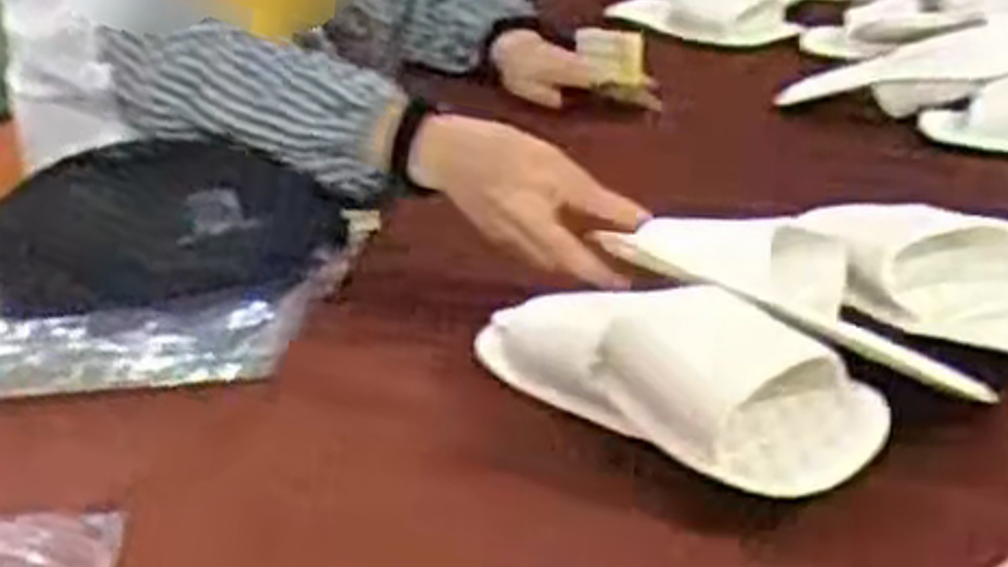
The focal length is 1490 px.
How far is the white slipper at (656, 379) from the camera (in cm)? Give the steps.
Edge pixels: (499, 310), (858, 473)
Actual span across the view ~ 21.8 cm
Apparent span = sqrt((858 - 499)**2 + (473 - 310)**2) = 394 px
Depth = focal length * actual span / apparent span = 1490 * 21.8 / 394 = 82.4 cm
